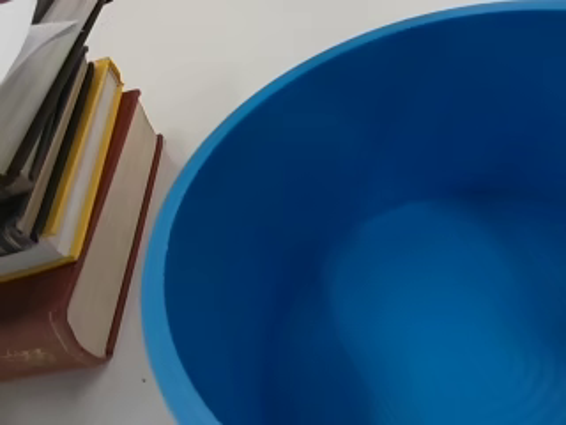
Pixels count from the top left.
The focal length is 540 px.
How far does the camera sit from the point at 506,103?
~20.0 cm
How far is the point at 80,351 from me, looking through this camera?
~24.4 cm
The red-brown volume at 87,300 — depth?
~25.1 cm
